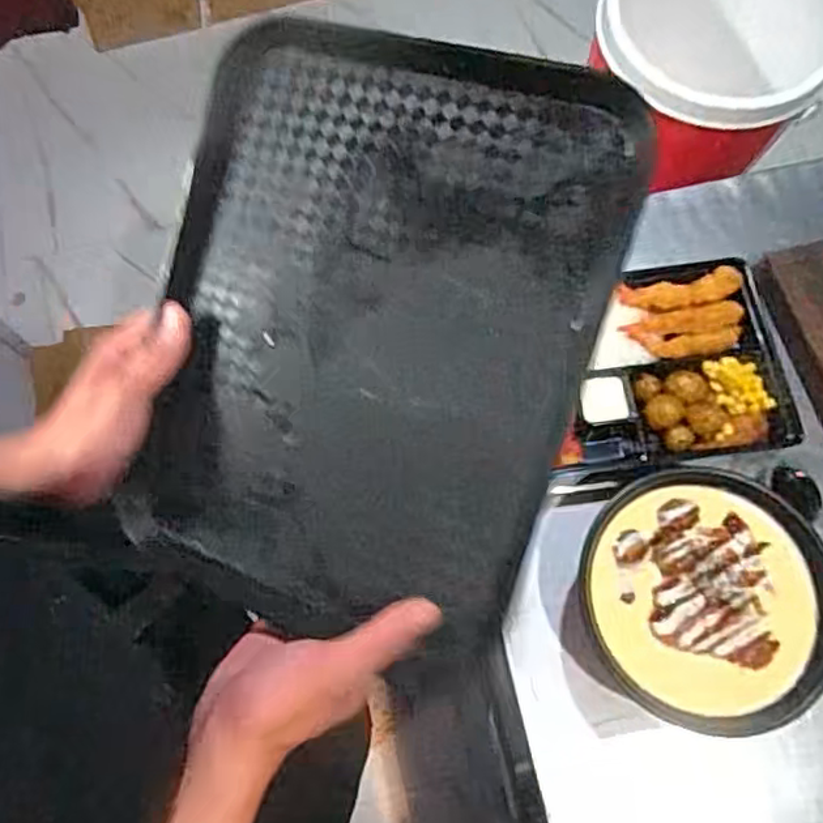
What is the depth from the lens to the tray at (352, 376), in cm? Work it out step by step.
Edge pixels: (452, 42), (314, 640)
True span across the view ≈ 35.7 cm
Span in the image = √((452 - 314)² + (640 - 42)²) = 614 px
Focal length ≈ 770 px
Depth = focal length × true span / span in the image = 770 × 35.7 / 614 = 44.8 cm
